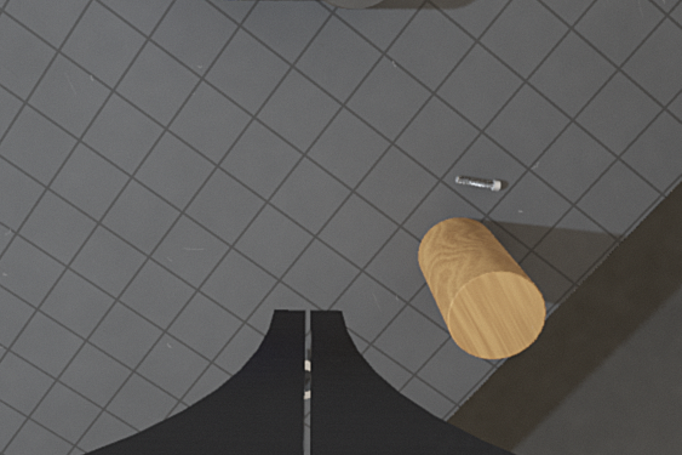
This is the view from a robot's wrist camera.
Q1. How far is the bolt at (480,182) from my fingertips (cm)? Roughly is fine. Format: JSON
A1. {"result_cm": 27}

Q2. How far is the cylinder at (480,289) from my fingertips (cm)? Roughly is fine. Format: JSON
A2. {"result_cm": 21}

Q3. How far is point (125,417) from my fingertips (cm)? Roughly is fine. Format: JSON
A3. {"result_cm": 35}

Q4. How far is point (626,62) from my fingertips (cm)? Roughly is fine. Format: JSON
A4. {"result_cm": 31}

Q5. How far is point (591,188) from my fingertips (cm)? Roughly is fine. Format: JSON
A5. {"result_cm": 31}

